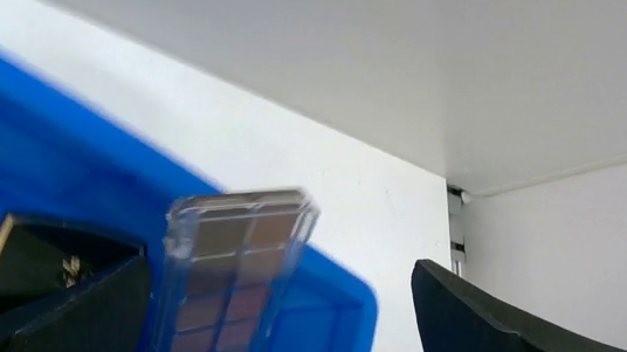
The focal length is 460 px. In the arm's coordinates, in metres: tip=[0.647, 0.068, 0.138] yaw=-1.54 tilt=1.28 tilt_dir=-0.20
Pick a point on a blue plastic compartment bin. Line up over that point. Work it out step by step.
Blue plastic compartment bin: at (4, 143)
Going straight down, the gripper lands at: (153, 301)
Error right in the picture ≈ -0.079 m
Error up in the picture ≈ 0.047 m
Picture right, in the arm's axes = (cos(yaw), sin(yaw)) = (cos(-1.54), sin(-1.54)) = (0.031, -1.000)
Picture up, in the arm's axes = (-sin(yaw), cos(yaw)) = (1.000, 0.031)
Move = error right · picture right + error up · picture up = -0.079 · (0.031, -1.000) + 0.047 · (1.000, 0.031) = (0.045, 0.080) m
New position = tip + move = (0.647, 0.068) + (0.045, 0.080) = (0.692, 0.148) m
Length of the move = √(0.045² + 0.080²) = 0.092 m
Already lined up (within 0.02 m)? 0.092 ≥ 0.02, so no
